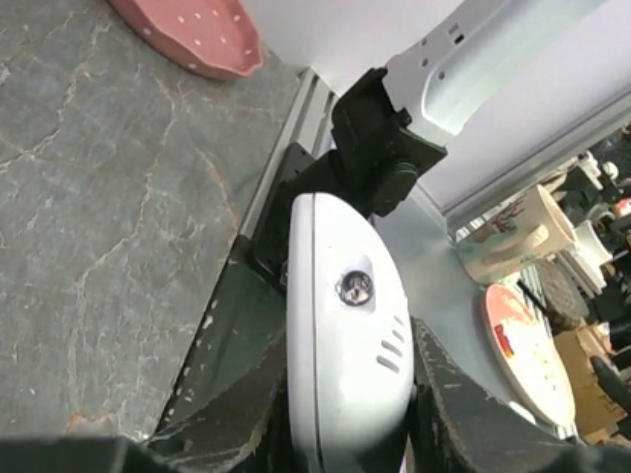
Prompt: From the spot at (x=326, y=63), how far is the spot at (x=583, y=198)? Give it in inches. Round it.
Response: Looks like 32 in.

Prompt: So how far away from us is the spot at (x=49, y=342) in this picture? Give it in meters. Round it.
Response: That's 0.30 m.

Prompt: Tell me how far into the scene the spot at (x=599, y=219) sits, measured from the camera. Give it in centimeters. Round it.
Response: Approximately 139 cm.

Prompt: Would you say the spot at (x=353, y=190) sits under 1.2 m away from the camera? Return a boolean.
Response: True

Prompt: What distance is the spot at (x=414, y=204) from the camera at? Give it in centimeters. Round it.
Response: I'd estimate 80 cm.

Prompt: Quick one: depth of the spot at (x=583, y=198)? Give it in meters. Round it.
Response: Estimated at 1.32 m.

